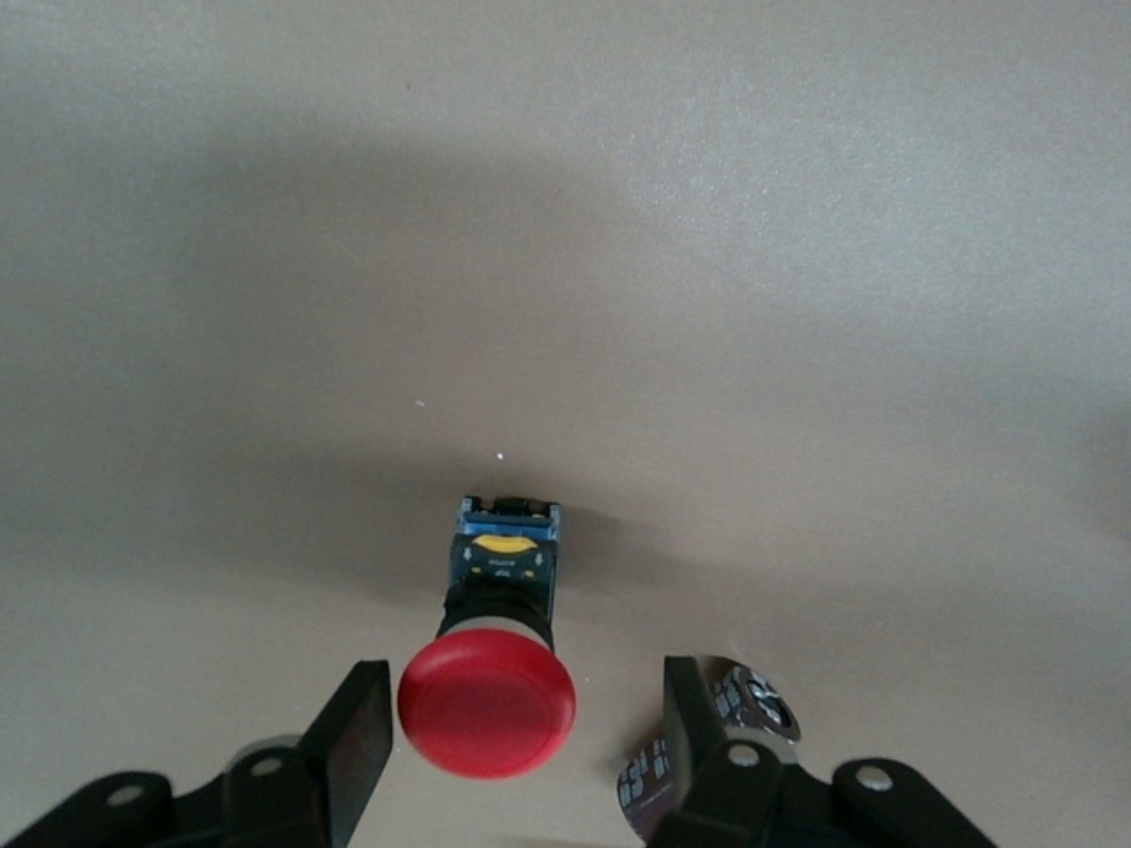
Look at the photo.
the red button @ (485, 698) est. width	1.5 in.
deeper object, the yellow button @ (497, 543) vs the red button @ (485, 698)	The yellow button.
